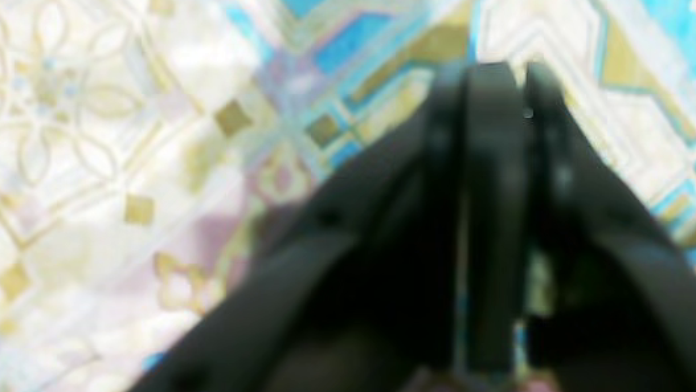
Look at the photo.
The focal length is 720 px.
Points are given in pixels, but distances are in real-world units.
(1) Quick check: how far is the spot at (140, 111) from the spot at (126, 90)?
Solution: 0.6 centimeters
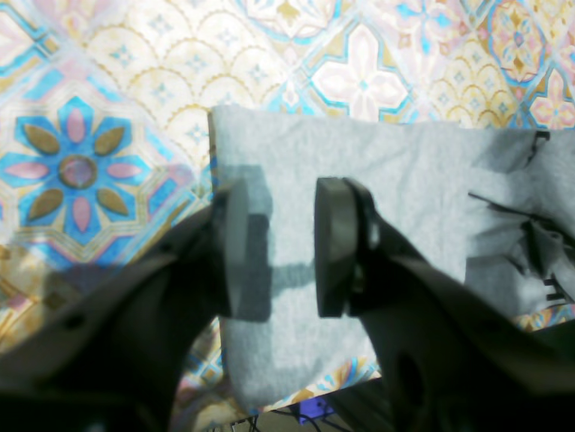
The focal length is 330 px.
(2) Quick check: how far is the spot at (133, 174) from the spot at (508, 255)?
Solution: 32.0 centimeters
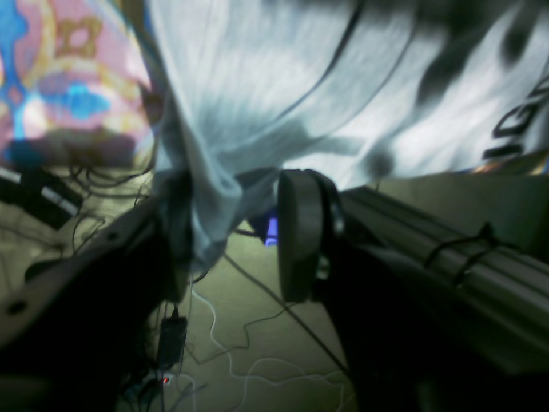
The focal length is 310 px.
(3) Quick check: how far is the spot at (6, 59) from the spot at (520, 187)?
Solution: 219.9 centimeters
